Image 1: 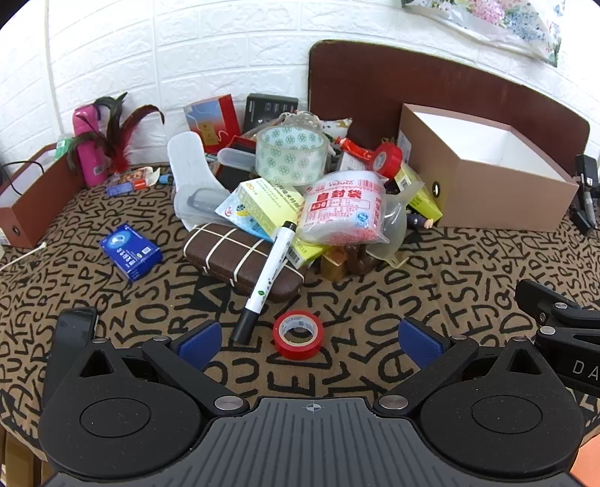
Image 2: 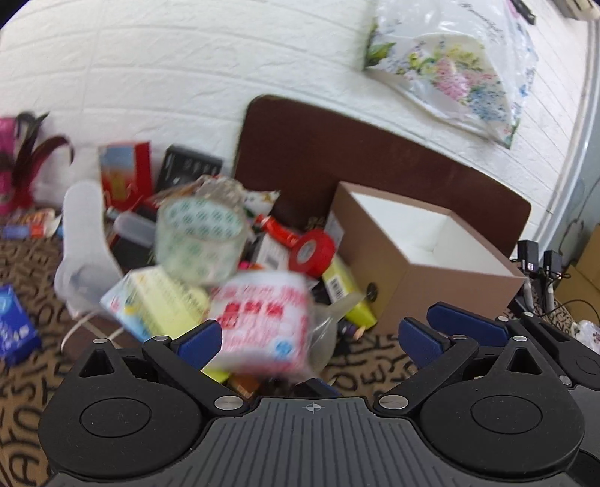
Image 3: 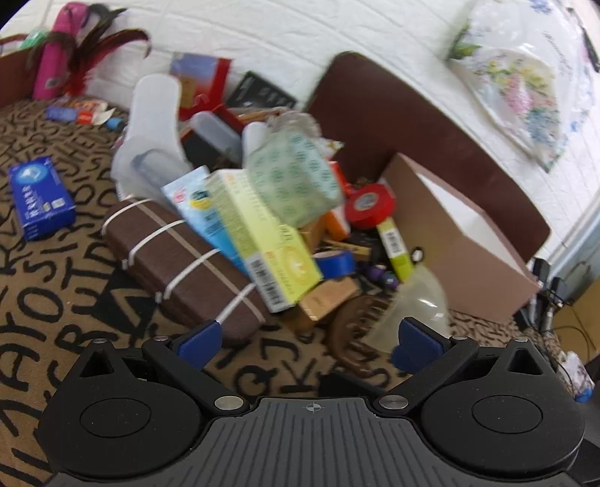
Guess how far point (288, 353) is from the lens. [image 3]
8.6 inches from the camera.
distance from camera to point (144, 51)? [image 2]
The depth is 12.4 inches.
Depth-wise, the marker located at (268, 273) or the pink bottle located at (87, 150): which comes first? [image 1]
the marker
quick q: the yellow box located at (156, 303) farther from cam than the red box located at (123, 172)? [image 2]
No.
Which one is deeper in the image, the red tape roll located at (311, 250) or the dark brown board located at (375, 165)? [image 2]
It's the dark brown board.
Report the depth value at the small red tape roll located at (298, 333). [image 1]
Maybe 10.7 inches.
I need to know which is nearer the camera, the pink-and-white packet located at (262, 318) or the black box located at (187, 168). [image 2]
Going with the pink-and-white packet.
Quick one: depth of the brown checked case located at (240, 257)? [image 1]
About 11.7 inches from the camera.
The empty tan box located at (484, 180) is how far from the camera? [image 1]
About 13.2 inches.
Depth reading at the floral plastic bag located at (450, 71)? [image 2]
It's about 16.3 inches away.
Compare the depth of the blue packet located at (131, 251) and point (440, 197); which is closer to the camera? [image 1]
The blue packet located at (131, 251).
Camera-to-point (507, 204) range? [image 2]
Point (507, 204) sits about 25.7 inches away.
